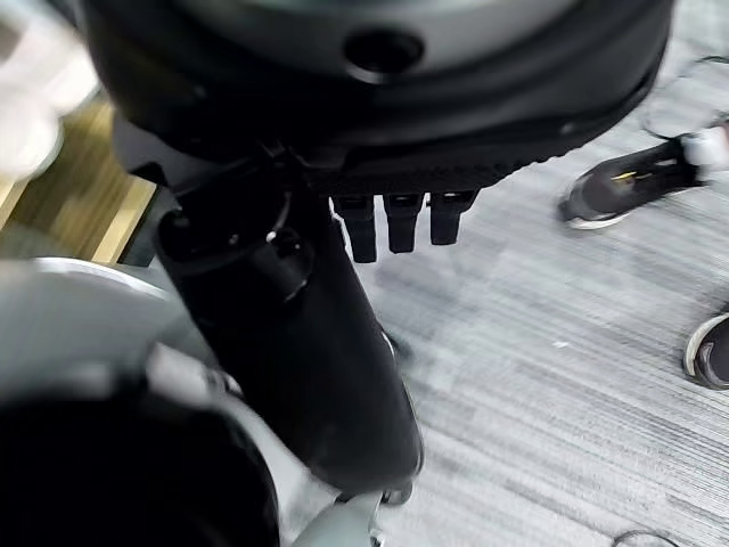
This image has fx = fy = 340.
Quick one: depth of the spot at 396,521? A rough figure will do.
55 centimeters
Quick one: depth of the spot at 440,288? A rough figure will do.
62 centimeters
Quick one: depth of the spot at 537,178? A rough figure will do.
65 centimeters
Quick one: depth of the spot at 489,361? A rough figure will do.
59 centimeters
